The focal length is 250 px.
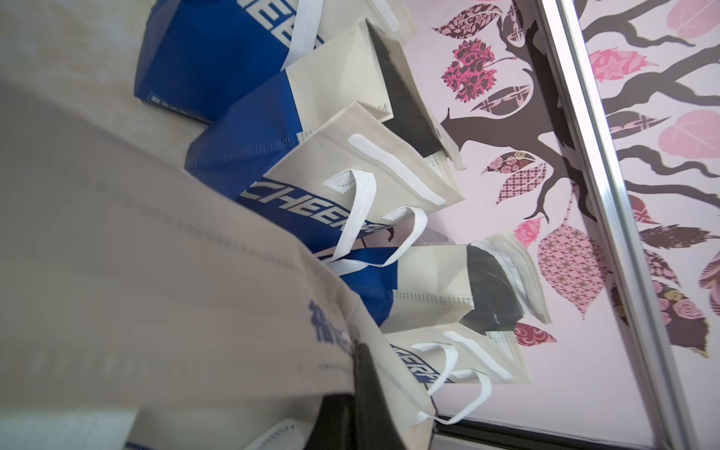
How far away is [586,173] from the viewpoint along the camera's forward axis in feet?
1.233

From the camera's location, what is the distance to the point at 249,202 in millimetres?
203

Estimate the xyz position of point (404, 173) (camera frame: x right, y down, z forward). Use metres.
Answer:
(0.042, -0.031, 0.199)

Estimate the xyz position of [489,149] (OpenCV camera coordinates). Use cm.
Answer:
(24.4, -10.9, 44.4)

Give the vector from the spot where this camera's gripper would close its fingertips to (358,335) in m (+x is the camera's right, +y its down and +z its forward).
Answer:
(0.003, 0.001, 0.022)

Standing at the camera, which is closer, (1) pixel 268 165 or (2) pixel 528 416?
(1) pixel 268 165

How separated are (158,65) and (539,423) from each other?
0.867 meters

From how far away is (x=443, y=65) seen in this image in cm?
43.8

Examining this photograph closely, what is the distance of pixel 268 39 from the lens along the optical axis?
217 millimetres

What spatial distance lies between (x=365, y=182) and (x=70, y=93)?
30.7cm

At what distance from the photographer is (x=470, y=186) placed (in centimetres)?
47.8

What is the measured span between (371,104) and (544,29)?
353 millimetres

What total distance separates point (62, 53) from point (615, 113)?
0.668 metres

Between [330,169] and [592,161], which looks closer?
[330,169]

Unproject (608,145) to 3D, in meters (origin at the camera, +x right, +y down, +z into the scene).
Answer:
(0.353, -0.090, 0.345)

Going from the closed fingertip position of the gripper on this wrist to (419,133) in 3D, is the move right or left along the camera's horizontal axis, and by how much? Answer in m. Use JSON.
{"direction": "right", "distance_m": 0.055}

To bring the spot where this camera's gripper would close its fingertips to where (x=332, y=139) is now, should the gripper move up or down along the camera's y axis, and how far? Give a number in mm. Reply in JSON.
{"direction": "up", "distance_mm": 94}

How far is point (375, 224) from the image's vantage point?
0.268 m

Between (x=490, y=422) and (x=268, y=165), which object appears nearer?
(x=268, y=165)

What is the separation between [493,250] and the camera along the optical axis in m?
0.249

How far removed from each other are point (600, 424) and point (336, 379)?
0.724m

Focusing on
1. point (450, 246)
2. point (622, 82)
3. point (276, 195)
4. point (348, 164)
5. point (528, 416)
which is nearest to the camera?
point (348, 164)

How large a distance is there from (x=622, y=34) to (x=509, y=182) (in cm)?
21.5

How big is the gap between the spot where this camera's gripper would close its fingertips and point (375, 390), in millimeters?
26

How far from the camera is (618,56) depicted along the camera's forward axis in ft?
1.096

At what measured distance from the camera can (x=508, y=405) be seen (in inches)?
22.84

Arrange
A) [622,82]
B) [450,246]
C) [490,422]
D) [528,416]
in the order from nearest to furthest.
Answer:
[450,246] → [622,82] → [528,416] → [490,422]
